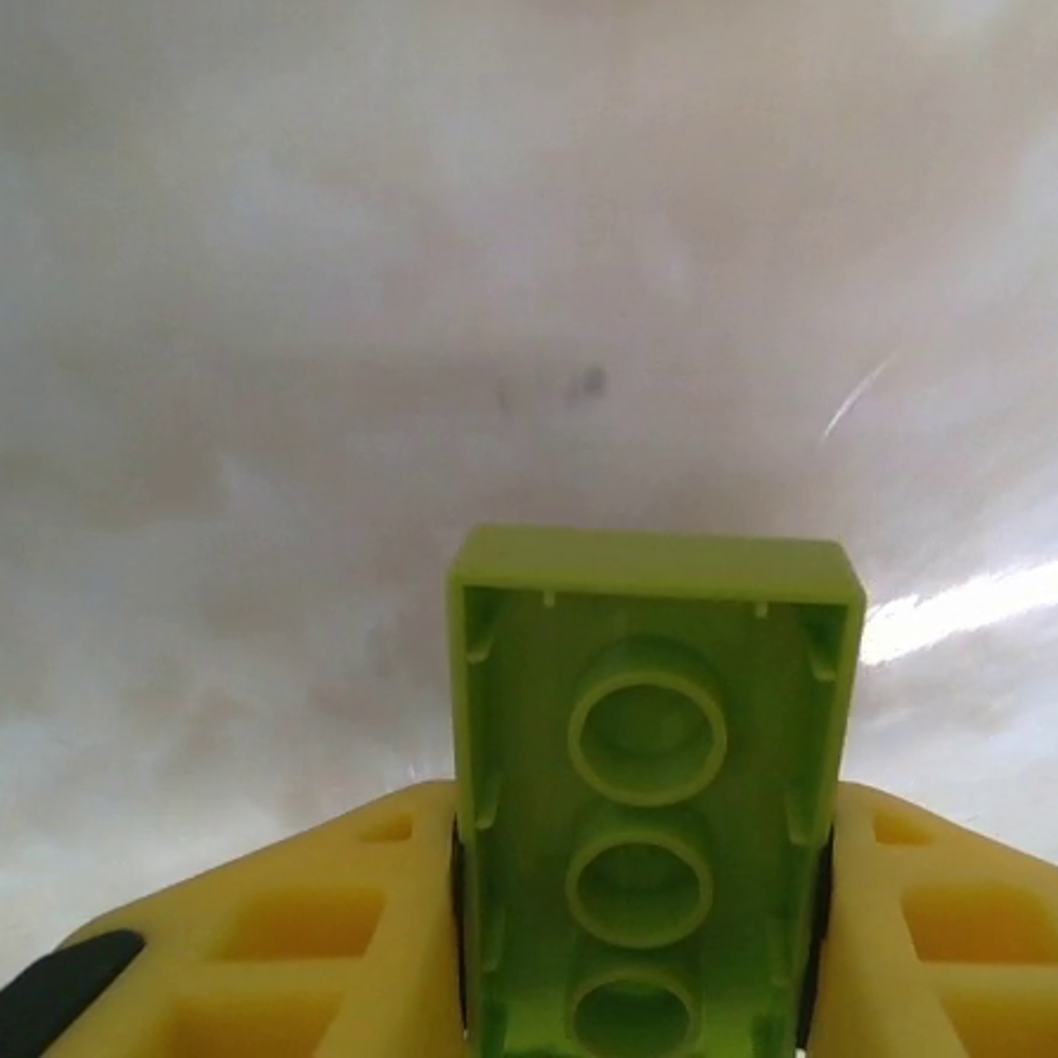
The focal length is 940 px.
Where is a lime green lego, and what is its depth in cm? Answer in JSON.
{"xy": [656, 680], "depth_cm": 7.5}
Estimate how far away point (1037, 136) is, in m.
0.102
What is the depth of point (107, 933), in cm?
6.3
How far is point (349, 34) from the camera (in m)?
0.102
